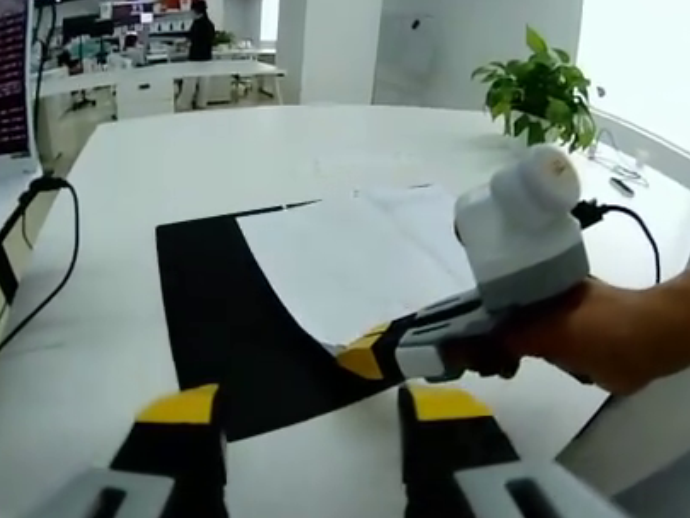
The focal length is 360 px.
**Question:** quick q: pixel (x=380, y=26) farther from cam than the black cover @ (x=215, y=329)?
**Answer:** Yes.

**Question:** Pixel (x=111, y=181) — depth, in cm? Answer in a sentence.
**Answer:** Pixel (x=111, y=181) has a depth from the camera of 53 cm.

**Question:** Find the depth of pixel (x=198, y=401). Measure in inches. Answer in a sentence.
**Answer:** Measured from the camera, pixel (x=198, y=401) is 4 in away.

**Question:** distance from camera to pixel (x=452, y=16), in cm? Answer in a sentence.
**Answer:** Looking through the camera, pixel (x=452, y=16) is about 267 cm away.

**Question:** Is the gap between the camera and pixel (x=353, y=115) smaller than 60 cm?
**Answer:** No.

